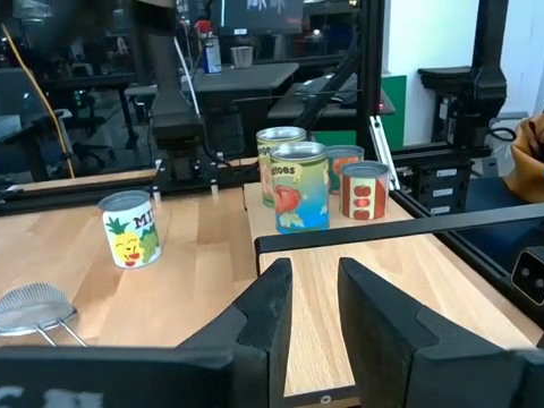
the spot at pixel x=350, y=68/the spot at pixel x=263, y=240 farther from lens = spot at pixel x=350, y=68
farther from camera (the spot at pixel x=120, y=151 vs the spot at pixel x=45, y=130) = spot at pixel x=120, y=151
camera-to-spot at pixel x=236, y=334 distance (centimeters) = 6.2
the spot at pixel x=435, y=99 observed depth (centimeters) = 334.9
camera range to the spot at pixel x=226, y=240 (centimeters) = 53.4
